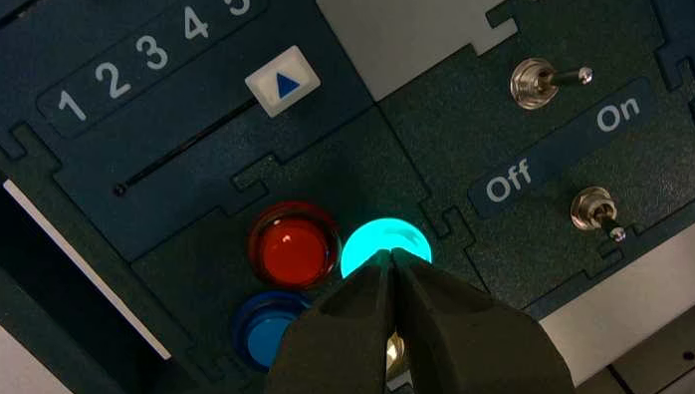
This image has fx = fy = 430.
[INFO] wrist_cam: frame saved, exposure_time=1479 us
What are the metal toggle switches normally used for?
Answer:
Turning something on or off
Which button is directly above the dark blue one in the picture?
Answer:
The red button is directly above the dark blue one.
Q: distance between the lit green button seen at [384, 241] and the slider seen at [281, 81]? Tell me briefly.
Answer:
About 2.4in apart.
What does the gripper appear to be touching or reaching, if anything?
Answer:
The glowing button
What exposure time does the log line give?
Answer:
The log line gives an exposure time of 1479 us.
